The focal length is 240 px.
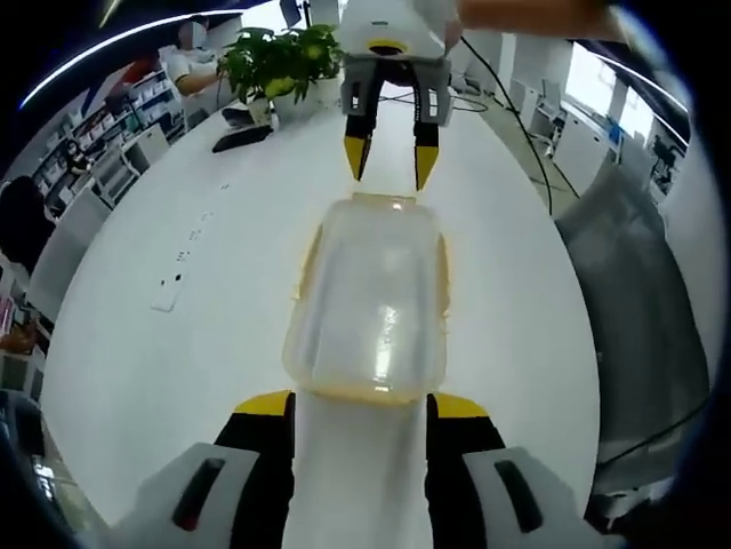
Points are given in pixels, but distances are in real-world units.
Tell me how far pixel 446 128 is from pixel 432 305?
0.50 m

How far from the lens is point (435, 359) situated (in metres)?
0.21

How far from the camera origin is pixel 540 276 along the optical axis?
25.4cm

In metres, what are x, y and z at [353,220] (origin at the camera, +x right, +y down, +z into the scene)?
(-0.012, -0.082, 0.312)

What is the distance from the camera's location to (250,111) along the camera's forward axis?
526 millimetres

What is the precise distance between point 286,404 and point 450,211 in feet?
1.03

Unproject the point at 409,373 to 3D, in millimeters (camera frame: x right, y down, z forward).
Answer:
(43, 82, 206)

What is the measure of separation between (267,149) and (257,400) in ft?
1.77

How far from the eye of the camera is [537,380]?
0.19m

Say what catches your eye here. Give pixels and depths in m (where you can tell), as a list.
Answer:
- potted plant (280, 57)
- clear plastic food container (371, 296)
- white table (171, 376): 0.202 m
- person (189, 63)
- grey covered chair (639, 296)

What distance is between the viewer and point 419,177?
8.12 inches

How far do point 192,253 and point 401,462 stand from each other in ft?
1.24

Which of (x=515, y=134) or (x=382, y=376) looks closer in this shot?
(x=382, y=376)

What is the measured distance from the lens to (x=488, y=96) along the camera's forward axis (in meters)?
3.26

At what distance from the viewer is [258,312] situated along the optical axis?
0.801 feet

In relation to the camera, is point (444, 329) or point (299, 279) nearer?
point (444, 329)

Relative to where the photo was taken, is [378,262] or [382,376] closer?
[382,376]

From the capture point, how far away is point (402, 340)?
8.80 inches
